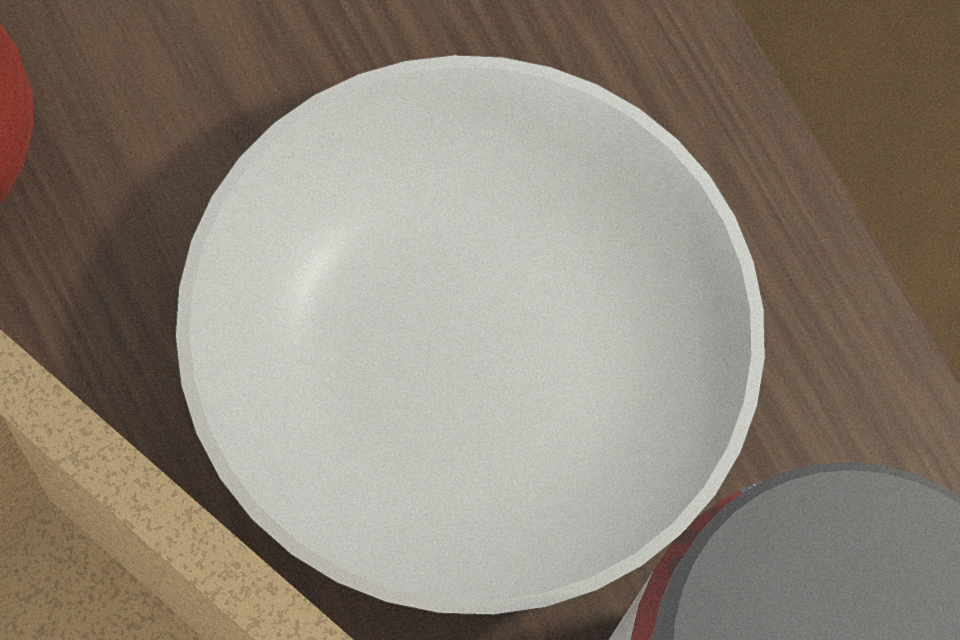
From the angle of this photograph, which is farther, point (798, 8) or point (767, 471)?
point (798, 8)

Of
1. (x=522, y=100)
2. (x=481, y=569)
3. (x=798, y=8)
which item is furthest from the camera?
(x=798, y=8)

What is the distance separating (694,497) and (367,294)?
0.095m

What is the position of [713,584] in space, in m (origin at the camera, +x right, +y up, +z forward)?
(0.039, -0.044, 0.351)

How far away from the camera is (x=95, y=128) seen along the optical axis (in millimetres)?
516

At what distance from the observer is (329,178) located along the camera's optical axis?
19.67 inches

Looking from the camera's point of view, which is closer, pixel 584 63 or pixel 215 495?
pixel 215 495

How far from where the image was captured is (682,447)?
481mm

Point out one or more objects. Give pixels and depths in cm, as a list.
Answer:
- bowl (470, 335): 50.0 cm

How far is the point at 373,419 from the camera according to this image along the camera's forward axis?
0.492 meters

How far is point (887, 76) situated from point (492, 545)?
2.609ft

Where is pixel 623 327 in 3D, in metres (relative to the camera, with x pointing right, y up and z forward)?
(0.034, -0.002, 0.501)

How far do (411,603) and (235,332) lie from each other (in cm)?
7.8

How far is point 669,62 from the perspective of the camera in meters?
0.530

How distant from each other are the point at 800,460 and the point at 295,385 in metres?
0.121

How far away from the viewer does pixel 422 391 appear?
19.47 inches

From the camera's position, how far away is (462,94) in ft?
1.641

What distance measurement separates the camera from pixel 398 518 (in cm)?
48.1
